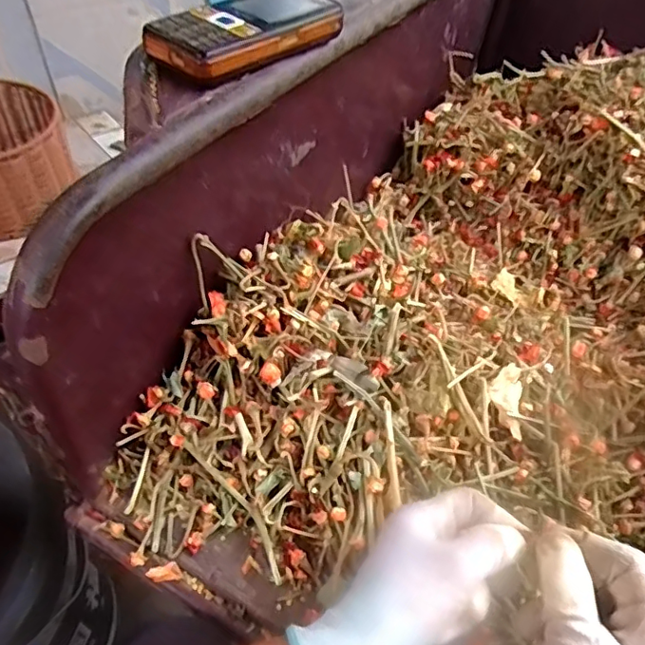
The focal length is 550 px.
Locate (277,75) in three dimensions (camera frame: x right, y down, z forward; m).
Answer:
(-0.029, -0.153, 0.384)

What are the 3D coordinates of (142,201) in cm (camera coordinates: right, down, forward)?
(-10.4, -6.6, 33.0)

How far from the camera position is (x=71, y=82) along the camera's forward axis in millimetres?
1051

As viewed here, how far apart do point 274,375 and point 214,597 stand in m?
0.164

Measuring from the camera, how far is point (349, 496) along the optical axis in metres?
0.379

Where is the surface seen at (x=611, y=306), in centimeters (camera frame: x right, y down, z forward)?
(28.6, -1.1, 56.0)

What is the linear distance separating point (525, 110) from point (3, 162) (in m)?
0.668

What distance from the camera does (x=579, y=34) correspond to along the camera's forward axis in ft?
2.513

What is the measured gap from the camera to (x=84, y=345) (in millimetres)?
343

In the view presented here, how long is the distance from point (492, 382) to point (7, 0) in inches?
35.29

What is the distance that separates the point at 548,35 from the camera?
77.9 centimetres

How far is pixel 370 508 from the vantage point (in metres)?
0.372

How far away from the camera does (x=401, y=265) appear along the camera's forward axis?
514mm

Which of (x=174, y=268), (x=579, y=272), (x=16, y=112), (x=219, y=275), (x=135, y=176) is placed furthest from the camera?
(x=16, y=112)

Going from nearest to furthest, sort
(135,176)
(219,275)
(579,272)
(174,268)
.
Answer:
(135,176) → (174,268) → (219,275) → (579,272)

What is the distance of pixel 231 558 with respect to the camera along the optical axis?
37.5cm

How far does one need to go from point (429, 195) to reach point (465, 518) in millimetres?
430

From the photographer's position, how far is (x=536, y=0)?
2.513ft

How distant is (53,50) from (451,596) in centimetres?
106.0

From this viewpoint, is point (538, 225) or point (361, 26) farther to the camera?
point (538, 225)

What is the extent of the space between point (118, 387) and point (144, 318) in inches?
2.16

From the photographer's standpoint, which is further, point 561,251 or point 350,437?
point 561,251

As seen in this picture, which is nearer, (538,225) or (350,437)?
(350,437)
